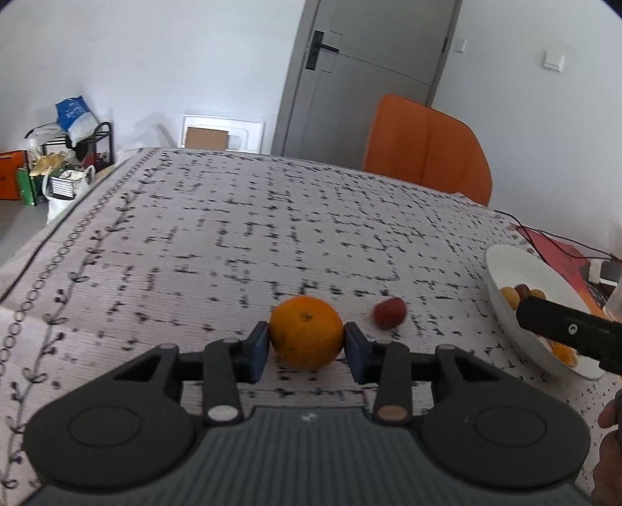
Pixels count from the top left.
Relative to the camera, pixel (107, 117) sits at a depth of 125 centimetres.
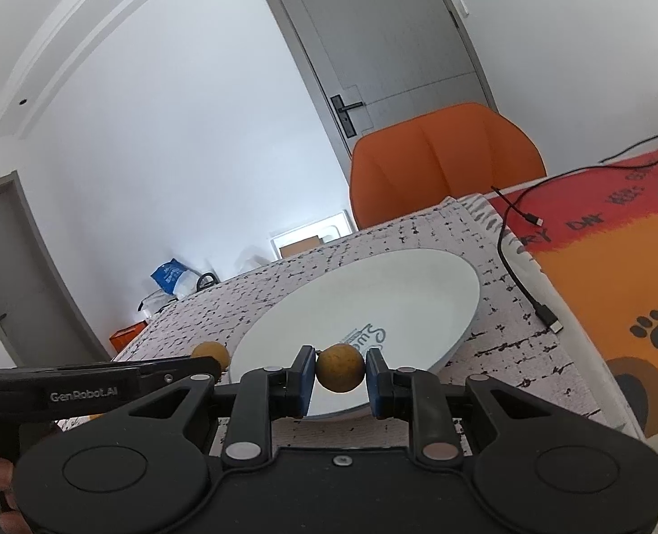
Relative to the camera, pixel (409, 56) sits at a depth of 141 centimetres.
